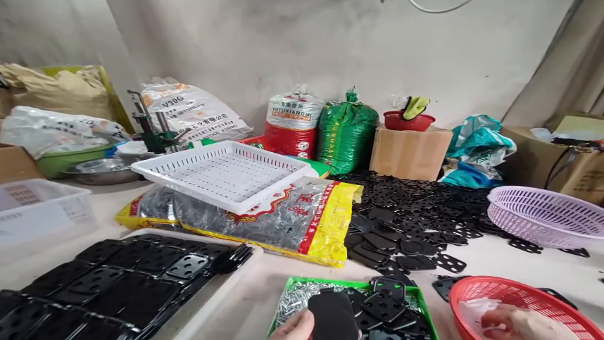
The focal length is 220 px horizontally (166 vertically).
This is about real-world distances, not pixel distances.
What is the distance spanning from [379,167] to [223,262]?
2.739ft

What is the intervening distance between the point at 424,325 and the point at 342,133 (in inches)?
39.85

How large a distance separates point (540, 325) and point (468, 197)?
67.5 cm

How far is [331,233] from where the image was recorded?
481 mm

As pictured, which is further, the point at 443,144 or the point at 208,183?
the point at 443,144

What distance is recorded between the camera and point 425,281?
39.3 cm

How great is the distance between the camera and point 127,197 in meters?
0.877

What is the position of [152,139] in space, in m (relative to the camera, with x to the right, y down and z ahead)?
(-0.636, -0.158, 1.071)

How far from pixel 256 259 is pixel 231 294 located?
0.099 metres

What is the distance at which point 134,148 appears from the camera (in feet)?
4.251

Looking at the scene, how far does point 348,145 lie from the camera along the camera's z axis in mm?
1136

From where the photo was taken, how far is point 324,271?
1.458 feet

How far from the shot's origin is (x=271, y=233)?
0.492 m

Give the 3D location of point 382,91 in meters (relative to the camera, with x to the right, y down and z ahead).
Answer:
(0.447, -0.554, 1.286)

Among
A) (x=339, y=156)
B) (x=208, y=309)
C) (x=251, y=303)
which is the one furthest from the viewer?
(x=339, y=156)

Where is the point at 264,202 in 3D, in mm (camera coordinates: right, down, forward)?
(-93, 110, 564)

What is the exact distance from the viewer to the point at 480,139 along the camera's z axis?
33.56 inches

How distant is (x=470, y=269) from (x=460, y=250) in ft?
0.253

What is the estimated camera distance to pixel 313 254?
447mm

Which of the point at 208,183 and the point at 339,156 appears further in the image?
the point at 339,156

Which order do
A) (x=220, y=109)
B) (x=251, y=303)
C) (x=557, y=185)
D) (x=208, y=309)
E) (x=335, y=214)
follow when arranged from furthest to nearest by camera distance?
(x=220, y=109)
(x=557, y=185)
(x=335, y=214)
(x=251, y=303)
(x=208, y=309)

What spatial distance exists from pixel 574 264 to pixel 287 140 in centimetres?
121.6

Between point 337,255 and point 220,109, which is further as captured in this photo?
point 220,109
